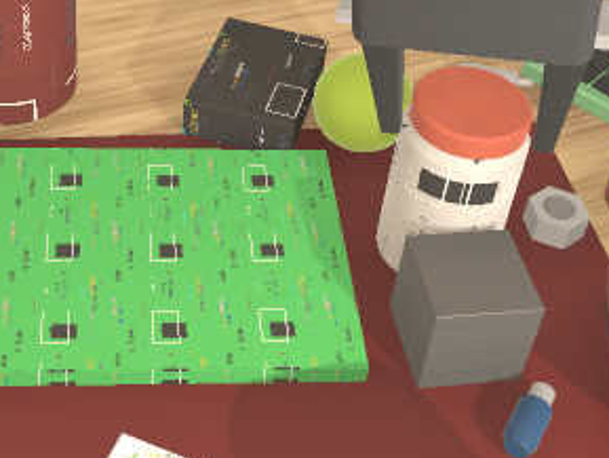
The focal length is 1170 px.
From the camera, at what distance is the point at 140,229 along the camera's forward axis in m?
0.664

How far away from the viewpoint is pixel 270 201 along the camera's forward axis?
692 mm

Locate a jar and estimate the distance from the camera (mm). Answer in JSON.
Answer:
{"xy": [454, 157], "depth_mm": 605}

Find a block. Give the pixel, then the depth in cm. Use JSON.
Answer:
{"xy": [464, 309], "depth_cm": 58.9}

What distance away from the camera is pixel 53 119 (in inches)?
29.12

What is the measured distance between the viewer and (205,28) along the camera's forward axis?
0.828m

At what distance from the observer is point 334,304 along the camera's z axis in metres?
0.641

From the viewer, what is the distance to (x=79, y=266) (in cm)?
63.8
